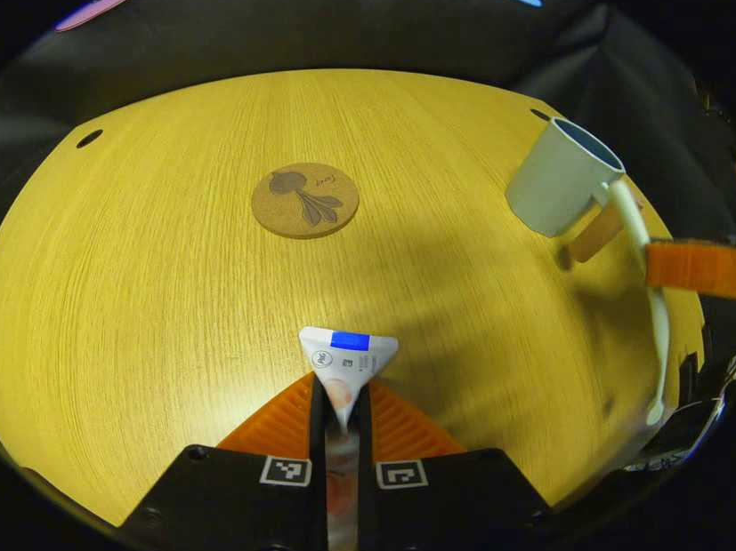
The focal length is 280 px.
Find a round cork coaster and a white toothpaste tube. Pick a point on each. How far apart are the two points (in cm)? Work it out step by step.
Round cork coaster: at (304, 197), depth ≈ 20.7 cm
White toothpaste tube: at (348, 355), depth ≈ 12.9 cm
Difference in the image plane ≈ 11.4 cm
Depth difference = 20.7 - 12.9 = 7.8 cm
Distance = √(difference in the image plane² + depth difference²) = √(11.4² + 7.8²) = 13.8 cm
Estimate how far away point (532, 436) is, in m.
0.126
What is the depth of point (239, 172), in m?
0.226
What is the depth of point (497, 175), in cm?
24.9
